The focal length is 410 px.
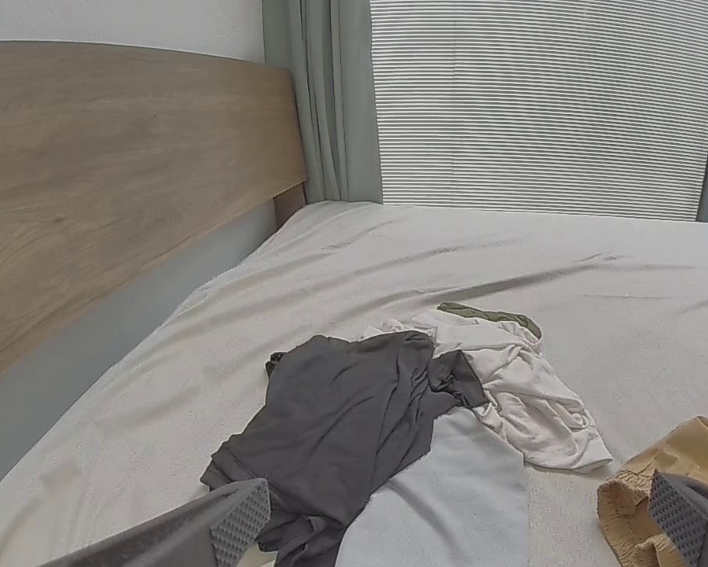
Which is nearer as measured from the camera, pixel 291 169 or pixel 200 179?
pixel 200 179

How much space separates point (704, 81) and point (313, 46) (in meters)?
1.48

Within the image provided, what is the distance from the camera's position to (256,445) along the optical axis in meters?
0.41

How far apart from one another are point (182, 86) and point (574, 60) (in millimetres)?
1279

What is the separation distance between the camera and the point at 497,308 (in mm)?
698

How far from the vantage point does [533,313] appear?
671 mm

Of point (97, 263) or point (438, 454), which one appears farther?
point (97, 263)

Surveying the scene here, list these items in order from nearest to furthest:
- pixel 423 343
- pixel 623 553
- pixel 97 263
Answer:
pixel 623 553
pixel 423 343
pixel 97 263

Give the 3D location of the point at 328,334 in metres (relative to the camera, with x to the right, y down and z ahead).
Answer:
(-0.041, 0.080, 0.650)

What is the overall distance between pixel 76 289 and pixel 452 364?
551mm

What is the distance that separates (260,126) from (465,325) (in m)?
0.86

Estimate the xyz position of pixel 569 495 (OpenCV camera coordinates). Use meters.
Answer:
(0.209, 0.219, 0.347)

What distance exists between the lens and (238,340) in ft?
2.15

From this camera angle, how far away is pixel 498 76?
1307 mm

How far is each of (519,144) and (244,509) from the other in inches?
60.68

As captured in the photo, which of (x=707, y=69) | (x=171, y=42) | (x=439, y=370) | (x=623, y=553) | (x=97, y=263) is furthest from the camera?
(x=707, y=69)

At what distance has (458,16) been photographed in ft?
4.13

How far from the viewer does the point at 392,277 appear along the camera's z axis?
2.768 ft

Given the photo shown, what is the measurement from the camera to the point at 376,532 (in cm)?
32.0

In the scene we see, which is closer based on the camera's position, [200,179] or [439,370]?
[439,370]

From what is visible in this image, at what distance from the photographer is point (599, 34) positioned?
3.783 feet

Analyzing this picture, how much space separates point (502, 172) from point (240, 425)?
1305 millimetres

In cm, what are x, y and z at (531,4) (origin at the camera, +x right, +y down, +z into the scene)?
(58.3, -100.6, 117.8)
